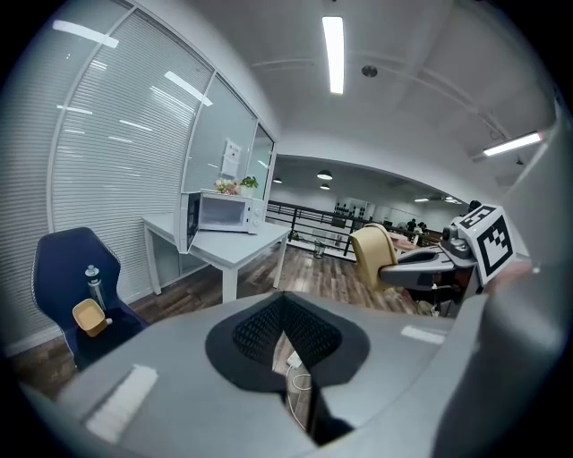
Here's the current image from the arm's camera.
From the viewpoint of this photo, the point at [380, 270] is 17.0 cm away.
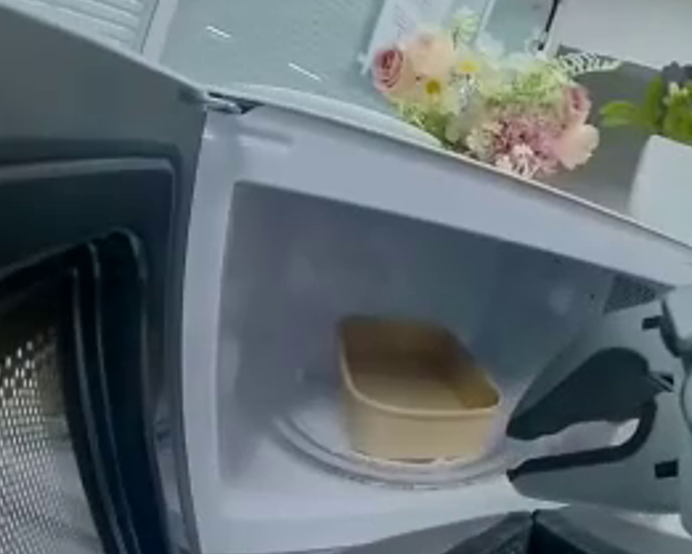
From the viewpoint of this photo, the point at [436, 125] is 28.0 cm away.
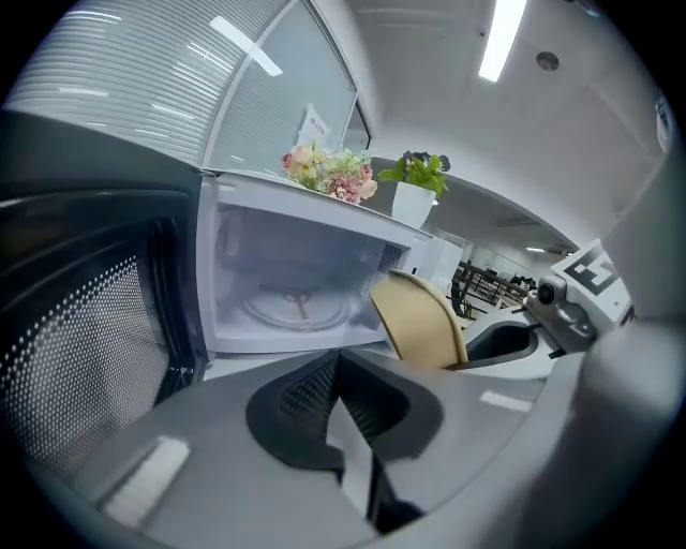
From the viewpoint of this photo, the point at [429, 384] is 5.1 cm away.
